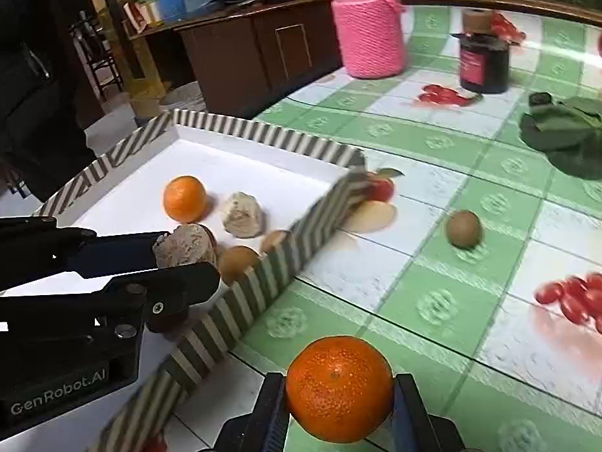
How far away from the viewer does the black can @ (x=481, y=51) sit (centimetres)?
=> 33.8
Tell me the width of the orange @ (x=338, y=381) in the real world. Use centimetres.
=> 3.0
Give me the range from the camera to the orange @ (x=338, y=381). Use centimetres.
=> 10.5
